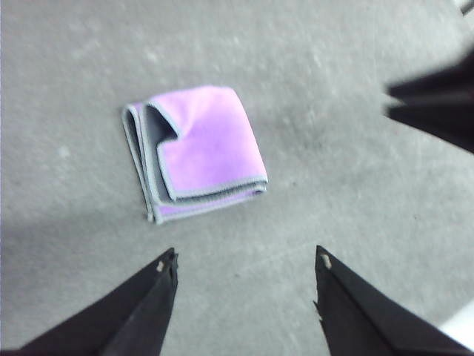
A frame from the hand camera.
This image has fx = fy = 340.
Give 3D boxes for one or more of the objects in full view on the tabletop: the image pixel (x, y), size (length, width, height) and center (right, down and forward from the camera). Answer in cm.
purple folded cloth: [195, 150]; [13.2, 12.8, 3.9]; [-3.4, -3.5, 33.8] cm

